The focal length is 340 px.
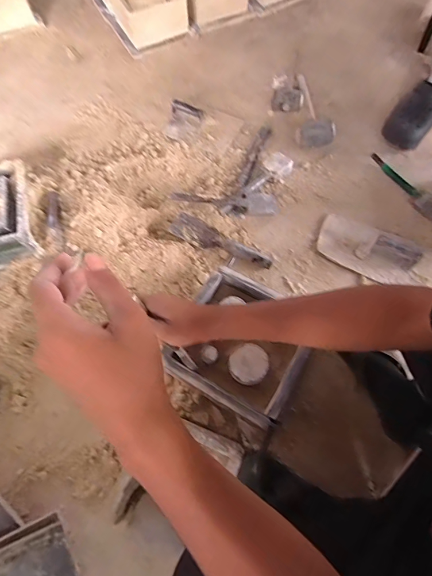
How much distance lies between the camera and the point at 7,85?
1.110m

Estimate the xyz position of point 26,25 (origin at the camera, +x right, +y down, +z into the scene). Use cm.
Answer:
(-66.2, -91.9, 118.3)

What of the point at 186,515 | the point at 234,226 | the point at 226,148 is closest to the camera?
the point at 186,515

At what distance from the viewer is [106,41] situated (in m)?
1.158

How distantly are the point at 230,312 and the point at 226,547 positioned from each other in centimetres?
26.8

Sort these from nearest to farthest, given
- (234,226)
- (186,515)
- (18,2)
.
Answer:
(186,515)
(234,226)
(18,2)

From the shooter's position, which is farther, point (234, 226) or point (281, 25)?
point (281, 25)

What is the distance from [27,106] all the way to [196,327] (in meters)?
1.040

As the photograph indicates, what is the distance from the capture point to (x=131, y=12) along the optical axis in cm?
104.5

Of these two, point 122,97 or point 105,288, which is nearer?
point 105,288

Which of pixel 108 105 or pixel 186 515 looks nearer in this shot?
pixel 186 515

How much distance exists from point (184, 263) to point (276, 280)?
0.229 m

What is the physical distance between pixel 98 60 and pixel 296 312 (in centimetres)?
115.9

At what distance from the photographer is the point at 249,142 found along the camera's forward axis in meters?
1.014

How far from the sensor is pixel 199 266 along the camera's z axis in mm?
843

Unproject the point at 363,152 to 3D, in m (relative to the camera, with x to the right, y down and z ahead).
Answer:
(0.418, -0.386, 0.960)

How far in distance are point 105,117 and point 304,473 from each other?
1075 mm

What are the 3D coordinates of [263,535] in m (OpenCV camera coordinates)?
(0.033, 0.170, 0.233)

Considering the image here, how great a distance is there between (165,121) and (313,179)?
477 mm

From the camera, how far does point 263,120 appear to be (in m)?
1.031

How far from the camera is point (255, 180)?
0.943m

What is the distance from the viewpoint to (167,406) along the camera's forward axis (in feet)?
0.747

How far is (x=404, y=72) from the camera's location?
1.059m
